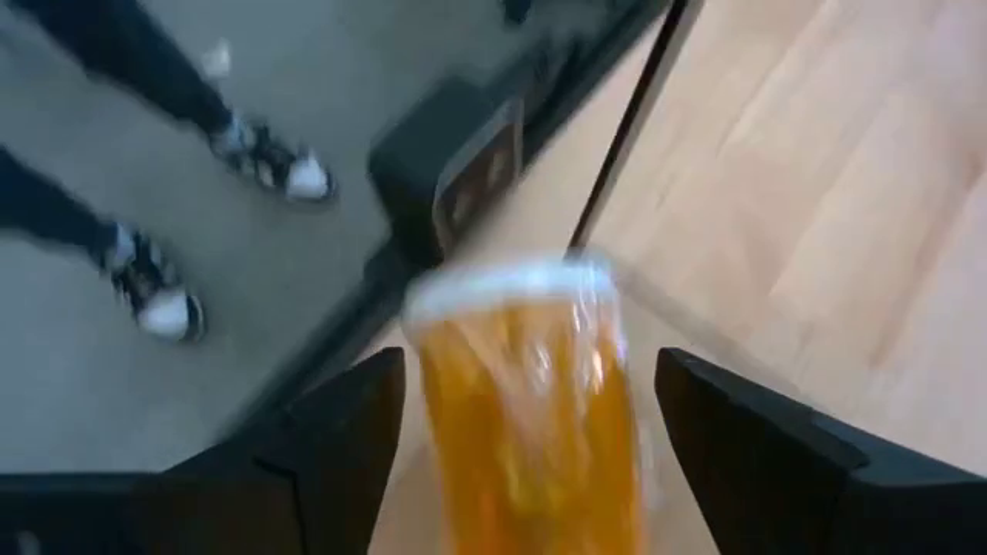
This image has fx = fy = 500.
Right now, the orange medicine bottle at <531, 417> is 2 cm from the gripper tips.
